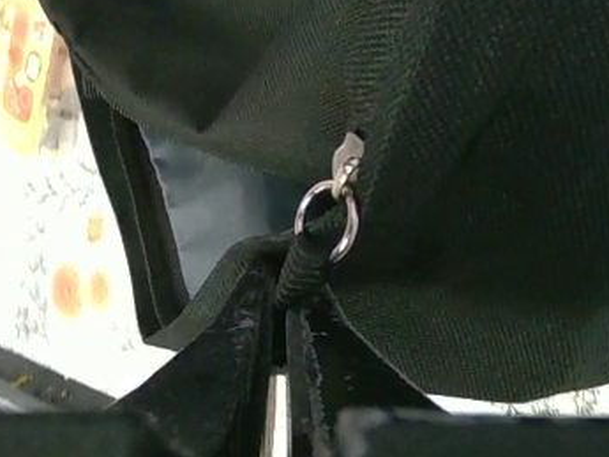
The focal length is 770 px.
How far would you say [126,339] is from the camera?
1.476 ft

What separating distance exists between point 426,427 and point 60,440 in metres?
0.02

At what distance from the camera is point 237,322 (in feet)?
0.36

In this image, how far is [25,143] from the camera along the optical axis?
20.90 inches

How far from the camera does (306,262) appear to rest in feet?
0.41

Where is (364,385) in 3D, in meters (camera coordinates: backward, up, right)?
(-0.088, -0.018, 0.007)

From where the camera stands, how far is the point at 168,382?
0.09 m

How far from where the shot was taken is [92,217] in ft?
1.55

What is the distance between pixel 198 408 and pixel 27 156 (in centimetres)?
49.1

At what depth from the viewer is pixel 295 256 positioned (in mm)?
124

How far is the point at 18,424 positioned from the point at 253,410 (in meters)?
0.05

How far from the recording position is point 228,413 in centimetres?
7.9

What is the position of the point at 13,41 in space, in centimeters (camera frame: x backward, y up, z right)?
(-53.6, 13.5, -21.0)
